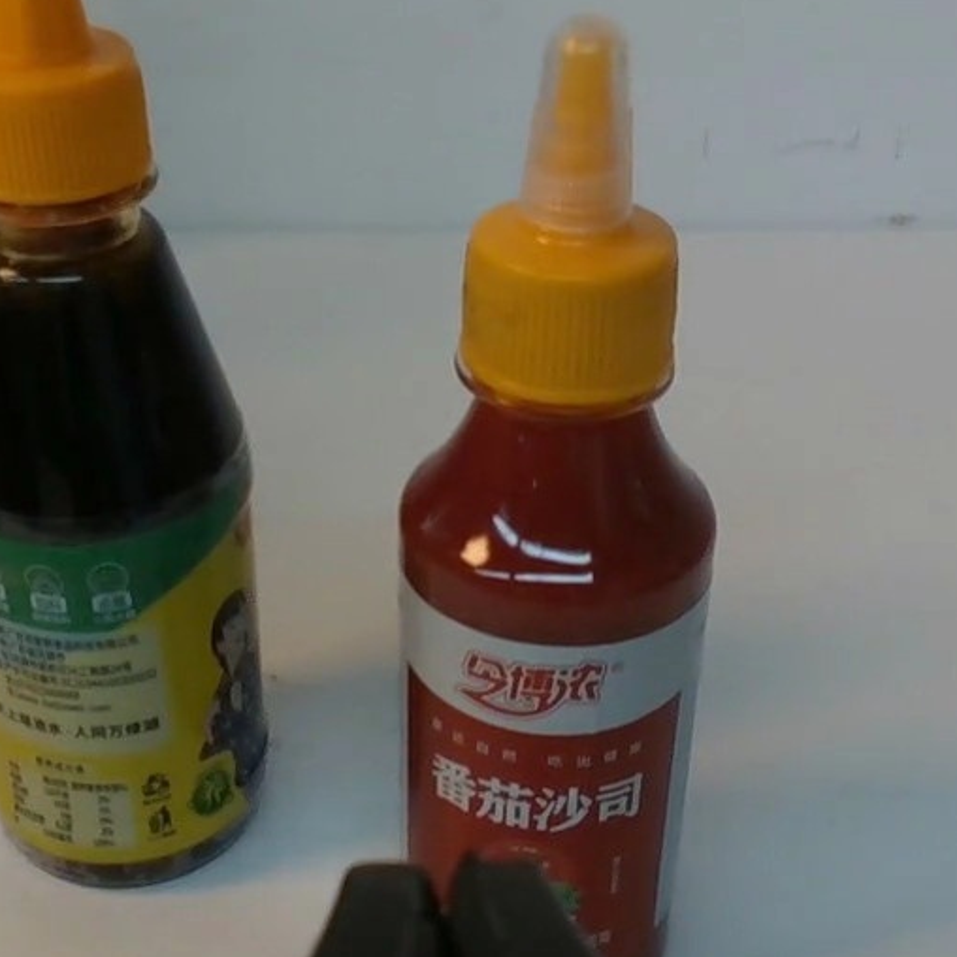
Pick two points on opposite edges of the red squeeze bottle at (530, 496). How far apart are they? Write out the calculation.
Actual span ≈ 4.7 cm
Opposite edges: (410, 481), (715, 520)
Span in pixels = √((715 − 410)² + (520 − 481)²) = 307 px
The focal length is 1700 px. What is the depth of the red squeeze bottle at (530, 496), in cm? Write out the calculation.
Distance from the camera = focal length × actual span ÷ span in pixels = 1700 × 4.7 ÷ 307 = 26.0 cm
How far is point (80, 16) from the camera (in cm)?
26.3
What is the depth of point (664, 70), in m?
0.570
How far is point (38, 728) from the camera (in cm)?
31.4
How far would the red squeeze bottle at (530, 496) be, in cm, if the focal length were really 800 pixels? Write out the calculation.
Distance from the camera = focal length × actual span ÷ span in pixels = 800 × 4.7 ÷ 307 = 12.2 cm
